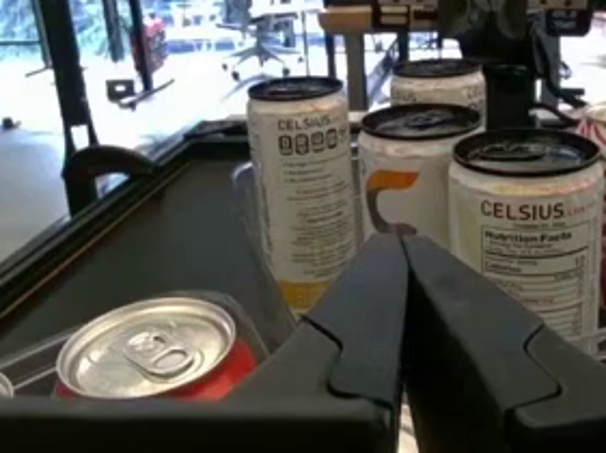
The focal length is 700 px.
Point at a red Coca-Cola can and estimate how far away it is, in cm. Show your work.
Position in the image: (160, 348)
Endpoints: (64, 347), (251, 350)
Apparent span = √((251 − 64)² + (350 − 347)²) = 187 px
Actual span ≈ 6.5 cm
Depth = focal length × actual span ÷ apparent span = 700 × 6.5 ÷ 187 = 24.3 cm
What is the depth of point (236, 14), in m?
3.966
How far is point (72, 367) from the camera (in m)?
0.235
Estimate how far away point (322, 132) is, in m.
0.399
